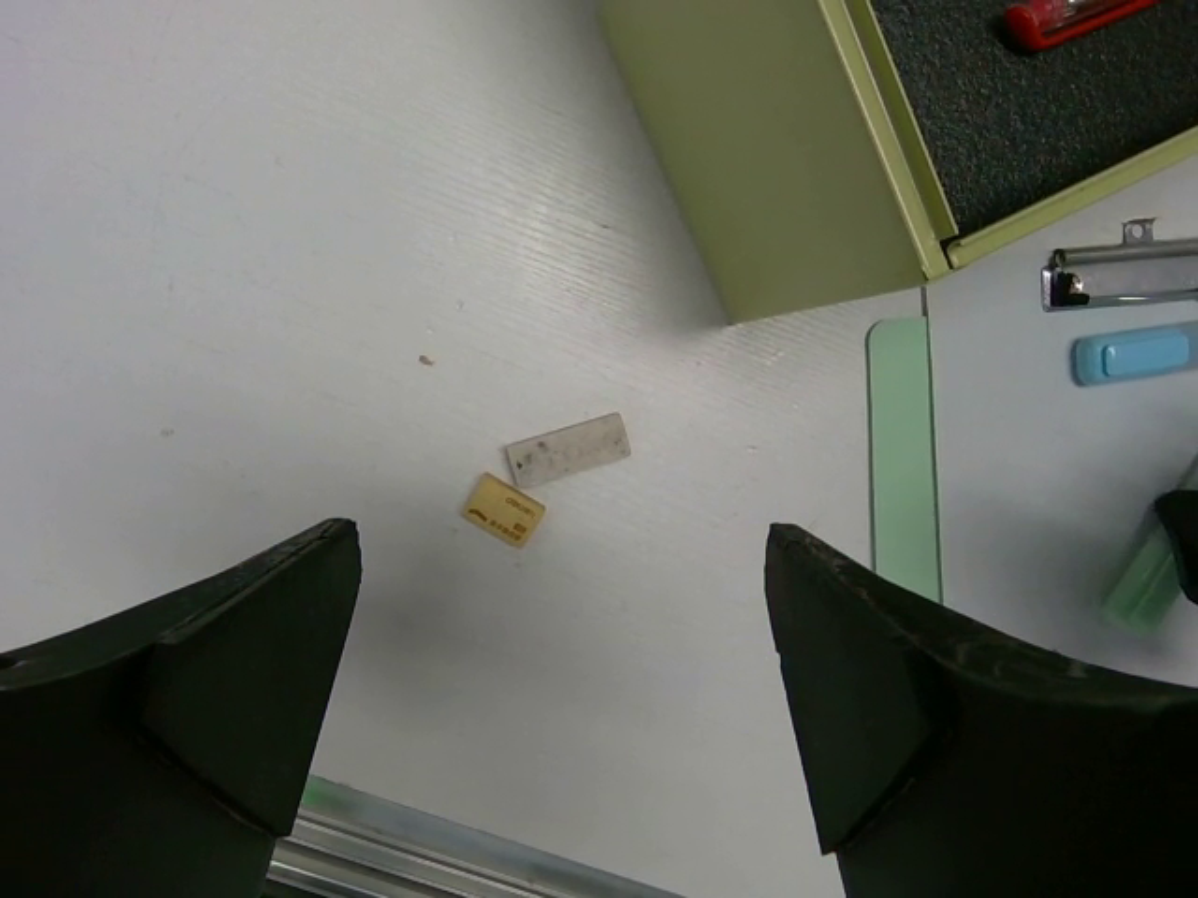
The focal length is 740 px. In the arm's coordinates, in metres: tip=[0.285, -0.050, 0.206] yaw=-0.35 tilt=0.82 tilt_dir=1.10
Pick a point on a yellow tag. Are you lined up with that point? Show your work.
Yellow tag: at (500, 509)
Spot straight below the gripper: (525, 462)
Offset right in the image ≈ -0.012 m
Offset up in the image ≈ -0.022 m
Image right, in the arm's axes = (cos(yaw), sin(yaw)) = (cos(-0.35), sin(-0.35)) = (0.939, -0.343)
Image up, in the arm's axes = (-sin(yaw), cos(yaw)) = (0.343, 0.939)
Move = offset right · image right + offset up · image up = -0.012 · (0.939, -0.343) + (-0.022) · (0.343, 0.939) = (-0.019, -0.017) m
New position = tip + move = (0.285, -0.050) + (-0.019, -0.017) = (0.266, -0.067) m
Distance to move = √((-0.019)² + (-0.017)²) = 0.025 m
Lined up (within 0.02 m)? 0.025 ≥ 0.02, so no
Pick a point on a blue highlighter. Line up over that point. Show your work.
Blue highlighter: at (1154, 350)
Spot straight below the gripper: (525, 462)
Offset right in the image ≈ 0.291 m
Offset up in the image ≈ 0.052 m
Image right, in the arm's axes = (cos(yaw), sin(yaw)) = (cos(-0.35), sin(-0.35)) = (0.939, -0.343)
Image up, in the arm's axes = (-sin(yaw), cos(yaw)) = (0.343, 0.939)
Move = offset right · image right + offset up · image up = 0.291 · (0.939, -0.343) + 0.052 · (0.343, 0.939) = (0.291, -0.051) m
New position = tip + move = (0.285, -0.050) + (0.291, -0.051) = (0.576, -0.101) m
Distance to move = √(0.291² + (-0.051)²) = 0.295 m
Lined up already (within 0.02 m)? 0.295 ≥ 0.02, so no
